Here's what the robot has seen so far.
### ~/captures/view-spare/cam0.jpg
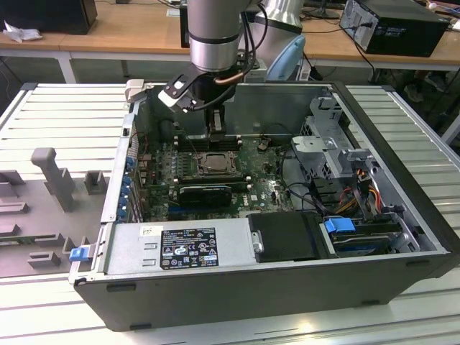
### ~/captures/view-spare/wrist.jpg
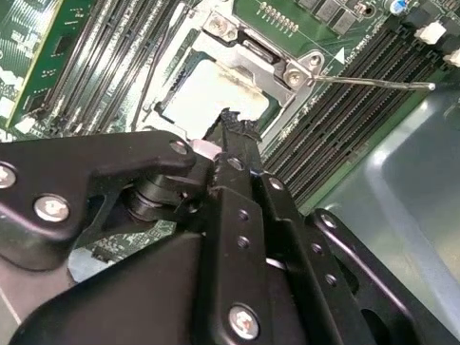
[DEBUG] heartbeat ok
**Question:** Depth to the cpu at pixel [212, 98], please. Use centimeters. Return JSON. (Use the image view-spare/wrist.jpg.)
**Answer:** {"value_cm": 19.4}

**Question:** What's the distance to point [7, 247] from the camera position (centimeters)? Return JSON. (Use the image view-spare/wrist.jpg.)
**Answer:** {"value_cm": 6.3}

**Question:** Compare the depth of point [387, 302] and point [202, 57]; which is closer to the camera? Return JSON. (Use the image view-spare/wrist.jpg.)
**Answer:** {"value": "point [387, 302]"}

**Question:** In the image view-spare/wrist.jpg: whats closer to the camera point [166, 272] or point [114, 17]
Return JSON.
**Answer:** {"value": "point [166, 272]"}

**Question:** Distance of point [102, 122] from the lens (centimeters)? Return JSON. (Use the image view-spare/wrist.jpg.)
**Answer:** {"value_cm": 20.6}

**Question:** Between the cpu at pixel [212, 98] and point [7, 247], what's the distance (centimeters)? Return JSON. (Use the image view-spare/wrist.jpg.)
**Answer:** {"value_cm": 14.4}

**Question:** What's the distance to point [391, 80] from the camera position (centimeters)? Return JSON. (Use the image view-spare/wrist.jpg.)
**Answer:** {"value_cm": 19.8}

